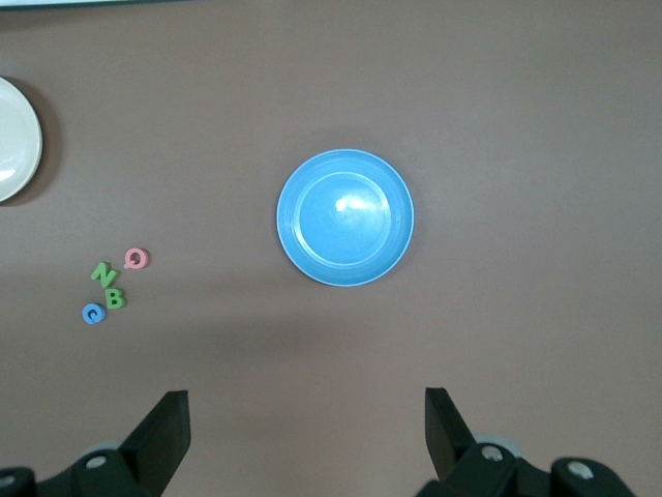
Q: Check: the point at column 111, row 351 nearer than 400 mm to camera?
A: no
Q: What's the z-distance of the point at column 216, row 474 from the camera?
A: 63.7 cm
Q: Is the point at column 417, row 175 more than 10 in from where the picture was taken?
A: yes
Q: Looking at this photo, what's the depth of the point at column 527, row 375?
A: 60.1 cm
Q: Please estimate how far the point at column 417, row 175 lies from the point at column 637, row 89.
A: 33.5 cm
